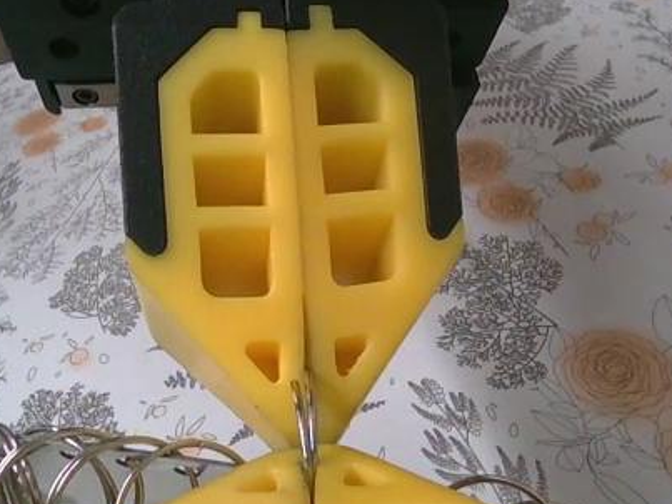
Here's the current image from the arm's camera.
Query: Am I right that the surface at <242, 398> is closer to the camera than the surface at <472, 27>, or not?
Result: Yes.
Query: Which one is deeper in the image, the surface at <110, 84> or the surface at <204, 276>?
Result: The surface at <110, 84>.
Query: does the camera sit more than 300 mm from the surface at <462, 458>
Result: No.
